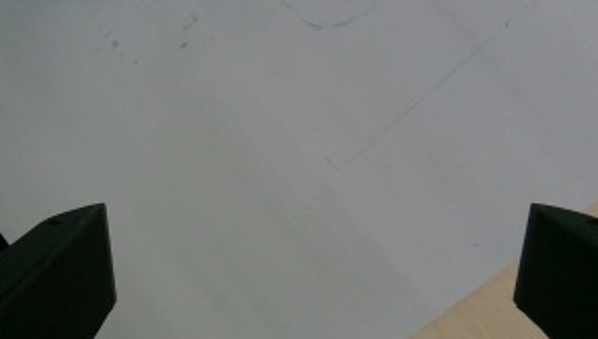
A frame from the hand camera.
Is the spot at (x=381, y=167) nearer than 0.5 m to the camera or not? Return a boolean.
True
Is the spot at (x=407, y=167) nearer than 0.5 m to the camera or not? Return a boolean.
True
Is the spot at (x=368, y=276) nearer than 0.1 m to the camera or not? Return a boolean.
False
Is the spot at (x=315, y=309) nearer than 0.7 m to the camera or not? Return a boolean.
True
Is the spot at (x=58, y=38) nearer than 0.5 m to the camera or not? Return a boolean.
True
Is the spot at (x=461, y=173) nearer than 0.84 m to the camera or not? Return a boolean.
True
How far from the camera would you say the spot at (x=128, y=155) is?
0.381 m.
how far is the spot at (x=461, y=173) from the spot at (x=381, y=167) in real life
0.059 m.
